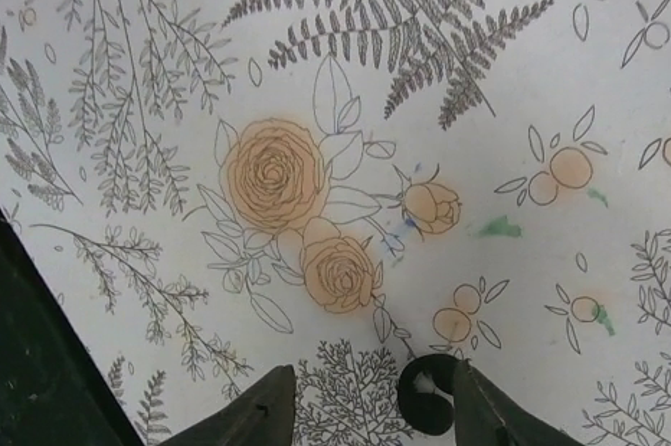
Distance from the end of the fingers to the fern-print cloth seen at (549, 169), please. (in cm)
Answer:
8.3 cm.
